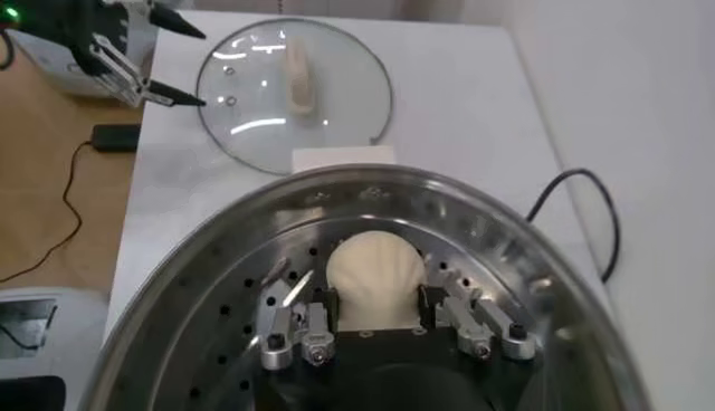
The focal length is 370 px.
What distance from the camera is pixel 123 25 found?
1.157 ft

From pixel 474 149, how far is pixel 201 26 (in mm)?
452

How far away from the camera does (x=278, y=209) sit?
0.250m

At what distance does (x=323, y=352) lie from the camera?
0.146 m

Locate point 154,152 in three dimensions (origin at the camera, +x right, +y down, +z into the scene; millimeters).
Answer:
(-268, -78, 476)

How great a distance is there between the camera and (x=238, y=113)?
50.6 centimetres

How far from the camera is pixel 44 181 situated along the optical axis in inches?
46.81

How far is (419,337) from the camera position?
0.160 m

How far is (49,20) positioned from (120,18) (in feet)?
0.184

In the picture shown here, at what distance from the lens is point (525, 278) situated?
24.9cm

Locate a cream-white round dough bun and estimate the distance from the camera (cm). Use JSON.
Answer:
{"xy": [374, 277], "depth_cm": 22.7}

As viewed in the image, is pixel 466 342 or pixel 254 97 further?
pixel 254 97

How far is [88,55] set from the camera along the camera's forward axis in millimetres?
330

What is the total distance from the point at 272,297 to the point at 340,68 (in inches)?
15.78

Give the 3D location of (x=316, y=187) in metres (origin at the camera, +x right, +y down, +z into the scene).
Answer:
(-0.030, -0.017, 0.248)

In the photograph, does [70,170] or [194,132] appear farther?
[70,170]

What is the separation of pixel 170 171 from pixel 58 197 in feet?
3.324

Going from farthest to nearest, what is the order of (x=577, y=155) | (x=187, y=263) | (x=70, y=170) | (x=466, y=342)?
(x=70, y=170) > (x=577, y=155) > (x=187, y=263) > (x=466, y=342)
